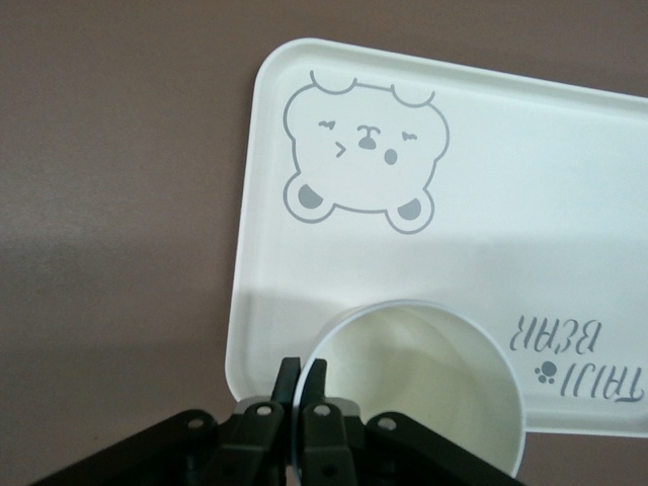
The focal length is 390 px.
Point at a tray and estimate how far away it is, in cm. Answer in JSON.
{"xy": [482, 192], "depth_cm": 25.0}
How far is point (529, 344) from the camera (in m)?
0.257
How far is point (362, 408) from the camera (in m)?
0.210
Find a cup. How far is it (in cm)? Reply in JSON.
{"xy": [415, 358], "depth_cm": 20.2}
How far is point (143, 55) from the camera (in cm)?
22.4
